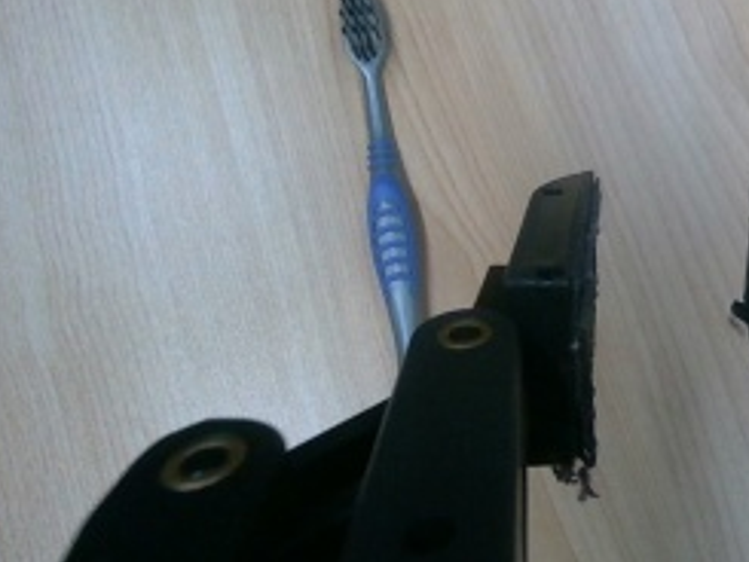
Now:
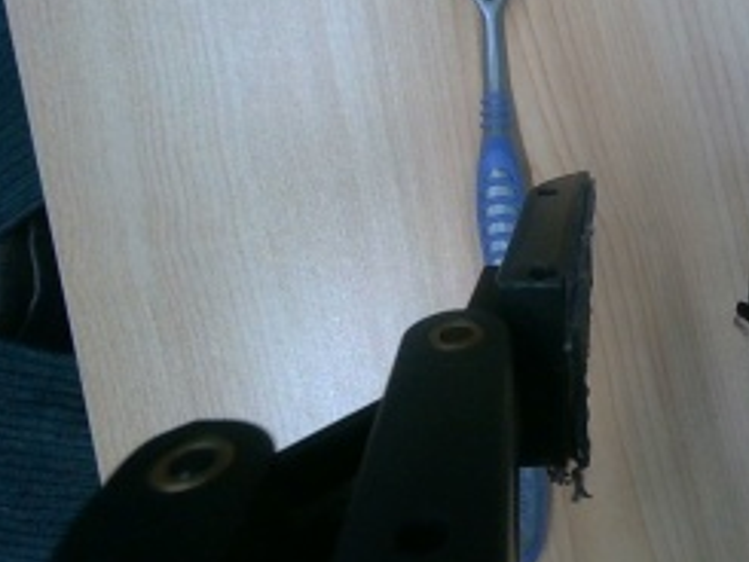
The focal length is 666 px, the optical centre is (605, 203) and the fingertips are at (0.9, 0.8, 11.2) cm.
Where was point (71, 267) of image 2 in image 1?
out of view
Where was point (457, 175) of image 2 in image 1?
[350, 216]
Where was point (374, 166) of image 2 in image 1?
[272, 216]
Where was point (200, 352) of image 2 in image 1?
[104, 412]
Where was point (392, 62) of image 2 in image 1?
[284, 123]
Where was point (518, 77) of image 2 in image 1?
[400, 126]
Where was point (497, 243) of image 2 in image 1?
[391, 267]
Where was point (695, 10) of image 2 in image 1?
[551, 56]
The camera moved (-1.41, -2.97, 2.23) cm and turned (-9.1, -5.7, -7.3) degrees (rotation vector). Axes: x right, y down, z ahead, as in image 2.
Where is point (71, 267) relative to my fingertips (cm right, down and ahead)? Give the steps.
Match in image 1: out of view, so can't triangulate
Depth ≈ 17.5 cm
Right of the camera ≈ -14.2 cm
Down from the camera ≈ 1.7 cm
From the fingertips = (right, down, depth) - fingertips = (-14.2, 1.7, 17.5) - (0.9, 0.8, 11.2) = (-15.1, 0.9, 6.3) cm
Between the fingers? no
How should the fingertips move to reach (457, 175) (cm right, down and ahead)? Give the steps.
Match in image 1: (350, 216)
Lens distortion: small
With the camera's turn undone = (350, 216) rotated by (9.1, 5.7, 7.3) degrees = (428, 83)
Disparity in y = 83 - 175 = -92 px
Pixels from centre = 83 - 203 = -120 px
Depth = (focal length × move down - pixels from centre × move ahead) / disparity = (666 × (-2.97) - (-120) × 2.23) / (-92) = (-1978.02 - (-267.6)) / (-92) = -1710.42 / (-92) = 18.6 cm
Right of the camera = (x - centre x) × depth / focal length = (457 - 605) × 18.6 / 666 = -4.1 cm
Down from the camera = (y - centre y) × depth / focal length = (175 - 203) × 18.6 / 666 = -0.8 cm
From the fingertips = (right, down, depth) - fingertips = (-4.1, -0.8, 18.6) - (0.9, 0.8, 11.2) = (-5.0, -1.6, 7.4) cm
Between the fingers? no
